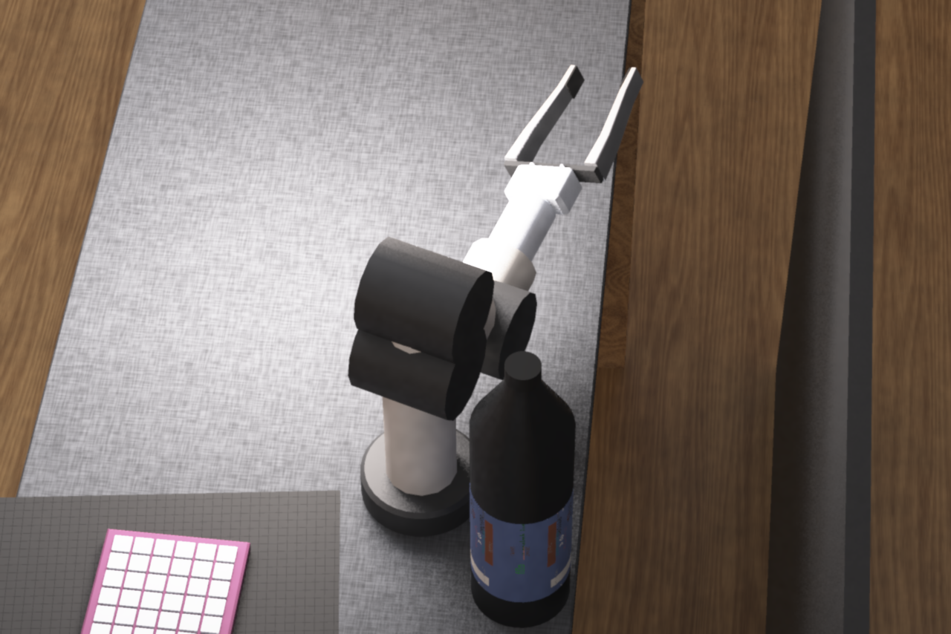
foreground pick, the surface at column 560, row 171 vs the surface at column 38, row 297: the surface at column 560, row 171
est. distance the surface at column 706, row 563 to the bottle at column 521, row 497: 1.31 m
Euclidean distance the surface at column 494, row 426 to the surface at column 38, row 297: 1.73 m
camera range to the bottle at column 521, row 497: 2.25 m
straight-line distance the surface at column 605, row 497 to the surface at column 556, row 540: 1.29 m
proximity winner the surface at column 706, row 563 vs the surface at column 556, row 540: the surface at column 556, row 540
